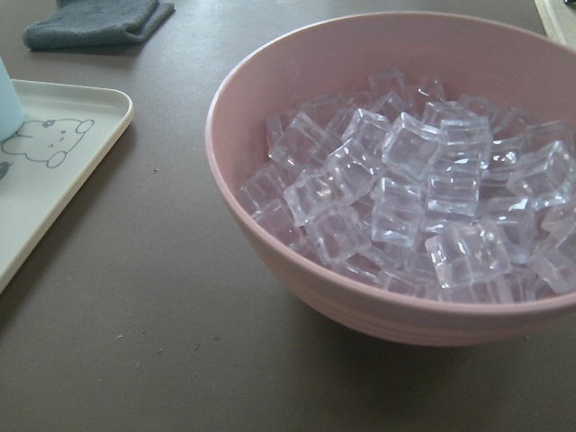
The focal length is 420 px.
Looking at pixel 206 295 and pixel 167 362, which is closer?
pixel 167 362

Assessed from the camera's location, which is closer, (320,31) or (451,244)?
(451,244)

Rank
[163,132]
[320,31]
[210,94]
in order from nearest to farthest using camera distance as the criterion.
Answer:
1. [320,31]
2. [163,132]
3. [210,94]

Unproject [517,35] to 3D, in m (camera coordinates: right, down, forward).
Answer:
(0.129, -0.103, 0.235)

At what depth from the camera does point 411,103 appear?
0.848 feet

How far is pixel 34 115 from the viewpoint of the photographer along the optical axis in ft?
1.116

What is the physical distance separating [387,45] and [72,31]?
31.6cm

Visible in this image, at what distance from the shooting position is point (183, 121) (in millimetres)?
337

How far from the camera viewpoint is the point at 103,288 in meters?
0.248

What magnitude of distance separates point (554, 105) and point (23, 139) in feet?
1.191

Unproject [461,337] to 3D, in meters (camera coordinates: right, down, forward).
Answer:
(0.058, 0.040, 0.139)

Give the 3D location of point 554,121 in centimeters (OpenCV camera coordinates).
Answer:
(14.3, -5.2, 22.4)

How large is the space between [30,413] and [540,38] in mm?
330

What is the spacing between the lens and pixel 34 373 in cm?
21.8

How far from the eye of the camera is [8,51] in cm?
40.4

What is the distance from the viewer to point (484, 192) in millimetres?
206

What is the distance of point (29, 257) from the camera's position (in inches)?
10.27

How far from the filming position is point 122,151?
12.47 inches

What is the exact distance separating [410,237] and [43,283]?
0.698 feet

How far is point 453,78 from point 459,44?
0.064 feet

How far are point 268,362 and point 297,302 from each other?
0.122 feet

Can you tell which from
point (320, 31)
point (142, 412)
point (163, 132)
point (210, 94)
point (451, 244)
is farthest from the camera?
point (210, 94)

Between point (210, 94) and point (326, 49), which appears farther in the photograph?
point (210, 94)
